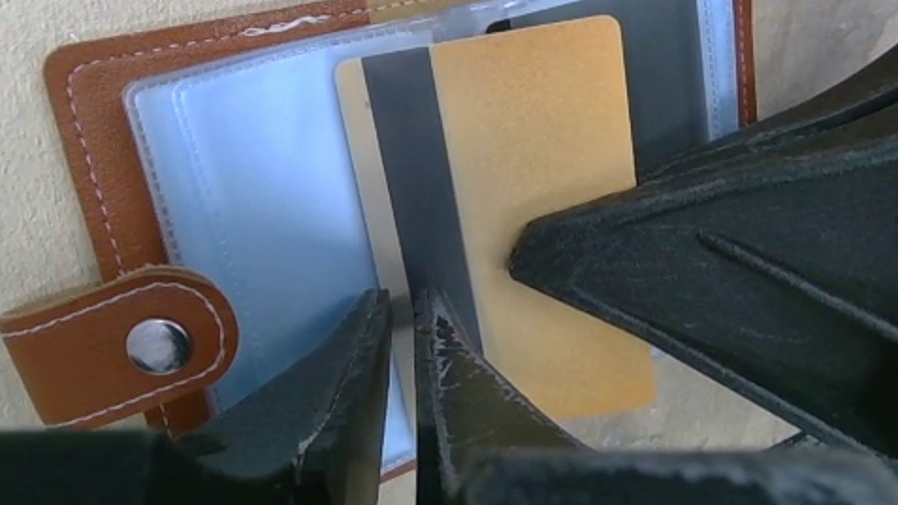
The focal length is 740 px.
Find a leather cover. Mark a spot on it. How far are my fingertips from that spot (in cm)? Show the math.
Where the fingertips would meet: at (399, 305), depth ~ 14.8 cm
Leather cover: at (64, 340), depth ~ 11.3 cm
Ahead = object depth - fingertip depth = 11.3 - 14.8 = -3.5 cm
Right of the fingertips ~ -5.0 cm
Down from the fingertips ~ 0.0 cm
Total distance = sqrt(ahead**2 + right**2 + down**2) = sqrt((-3.5)**2 + (-5.0)**2 + 0.0**2) = 6.1 cm
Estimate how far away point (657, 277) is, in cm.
14.1
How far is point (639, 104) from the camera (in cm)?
16.2
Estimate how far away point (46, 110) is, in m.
0.121
